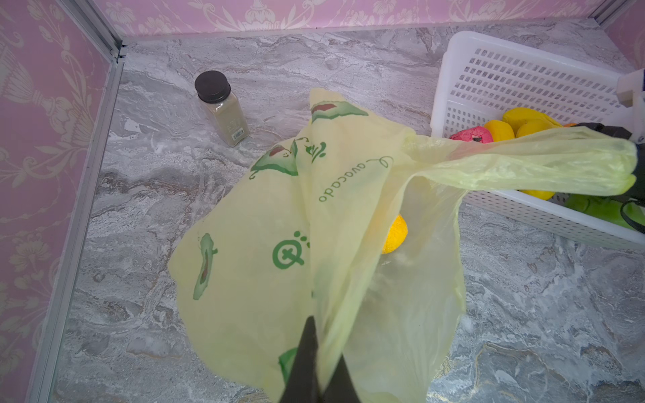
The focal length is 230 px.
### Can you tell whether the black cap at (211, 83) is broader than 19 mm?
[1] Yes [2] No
1

